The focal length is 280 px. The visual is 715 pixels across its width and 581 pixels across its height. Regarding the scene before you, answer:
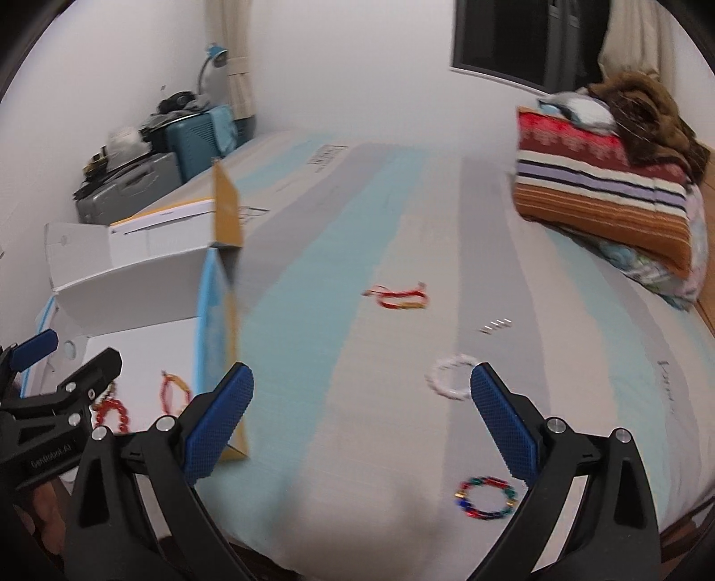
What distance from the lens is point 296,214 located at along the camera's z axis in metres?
0.644

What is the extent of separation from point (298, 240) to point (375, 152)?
0.684 metres

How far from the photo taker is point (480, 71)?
31.89 inches

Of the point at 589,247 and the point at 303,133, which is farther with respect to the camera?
the point at 303,133

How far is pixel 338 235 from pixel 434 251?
203 mm

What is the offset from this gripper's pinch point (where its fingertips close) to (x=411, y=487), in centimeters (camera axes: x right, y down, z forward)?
(4.6, 16.3, 9.6)

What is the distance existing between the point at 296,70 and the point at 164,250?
3.544 ft

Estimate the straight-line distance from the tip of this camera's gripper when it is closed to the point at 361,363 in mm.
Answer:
214

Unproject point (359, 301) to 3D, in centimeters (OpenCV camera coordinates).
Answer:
(-0.9, 1.6, 41.6)

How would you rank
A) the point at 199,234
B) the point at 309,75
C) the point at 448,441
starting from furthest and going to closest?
the point at 309,75, the point at 199,234, the point at 448,441

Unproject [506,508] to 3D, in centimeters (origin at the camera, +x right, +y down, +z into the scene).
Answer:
(15.2, 23.5, 19.8)

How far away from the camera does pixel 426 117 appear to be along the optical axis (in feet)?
3.287

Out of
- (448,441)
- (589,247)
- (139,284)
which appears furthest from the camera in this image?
(589,247)

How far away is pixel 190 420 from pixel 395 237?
554 millimetres

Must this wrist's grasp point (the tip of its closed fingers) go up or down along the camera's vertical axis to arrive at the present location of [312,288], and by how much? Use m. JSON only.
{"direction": "up", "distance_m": 0.041}

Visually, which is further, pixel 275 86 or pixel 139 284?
pixel 275 86

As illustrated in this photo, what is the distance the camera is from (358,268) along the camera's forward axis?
19.10 inches

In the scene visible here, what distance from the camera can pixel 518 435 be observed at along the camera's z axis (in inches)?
2.62

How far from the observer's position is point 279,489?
21.7 cm

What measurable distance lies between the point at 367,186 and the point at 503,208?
435mm

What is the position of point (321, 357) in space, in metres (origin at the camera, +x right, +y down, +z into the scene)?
(-0.054, 0.084, 0.339)

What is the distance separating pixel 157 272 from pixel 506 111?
1.295 metres

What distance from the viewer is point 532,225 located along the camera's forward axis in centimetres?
69.8

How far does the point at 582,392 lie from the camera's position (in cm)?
29.2

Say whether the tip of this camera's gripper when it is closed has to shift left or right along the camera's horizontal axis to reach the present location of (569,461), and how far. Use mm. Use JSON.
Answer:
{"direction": "right", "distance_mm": 52}

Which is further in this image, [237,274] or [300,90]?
[300,90]

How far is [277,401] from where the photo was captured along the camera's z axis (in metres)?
0.292
